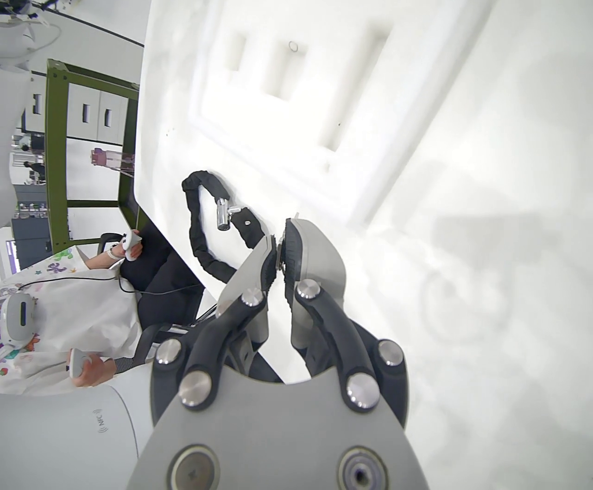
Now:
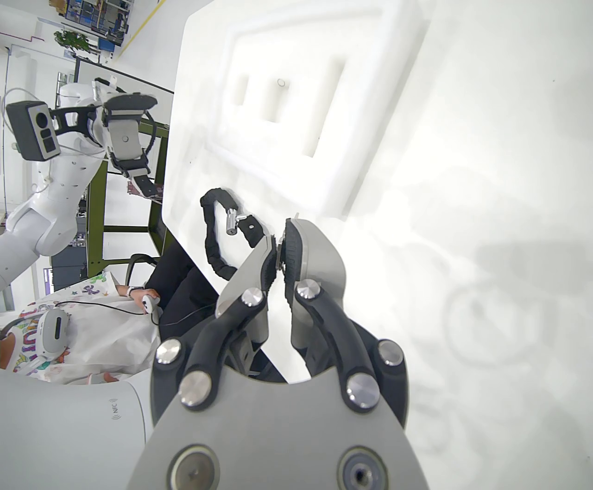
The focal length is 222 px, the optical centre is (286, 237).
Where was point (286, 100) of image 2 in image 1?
[299, 71]
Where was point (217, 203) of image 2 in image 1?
[202, 188]
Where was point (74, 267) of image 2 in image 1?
[38, 239]
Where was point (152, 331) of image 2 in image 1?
[131, 316]
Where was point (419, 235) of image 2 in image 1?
[456, 258]
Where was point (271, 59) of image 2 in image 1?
[280, 14]
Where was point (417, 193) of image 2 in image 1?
[460, 210]
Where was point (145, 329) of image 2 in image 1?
[122, 315]
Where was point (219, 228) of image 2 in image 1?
[206, 217]
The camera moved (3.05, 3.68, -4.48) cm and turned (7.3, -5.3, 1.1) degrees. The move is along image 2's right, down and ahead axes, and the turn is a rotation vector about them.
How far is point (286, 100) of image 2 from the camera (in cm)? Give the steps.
Match in image 1: (299, 71)
Lens distortion: too large to triangulate
Depth by eye ≈ 27.7 cm
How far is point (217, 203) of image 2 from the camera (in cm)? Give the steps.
Match in image 1: (202, 188)
Lens distortion: small
Corrected for the turn = (202, 188) rotated by (-7.3, 5.3, -1.1) degrees = (225, 219)
Parallax in y = 219 - 203 = 16 px
Pixels from centre = 219 - 237 = -18 px
Depth = (focal length × move down - pixels from centre × move ahead) / parallax = (222 × 3.68 - (-18) × (-4.48)) / 16 = (816.96 - 80.64) / 16 = 736.32 / 16 = 46.0 cm
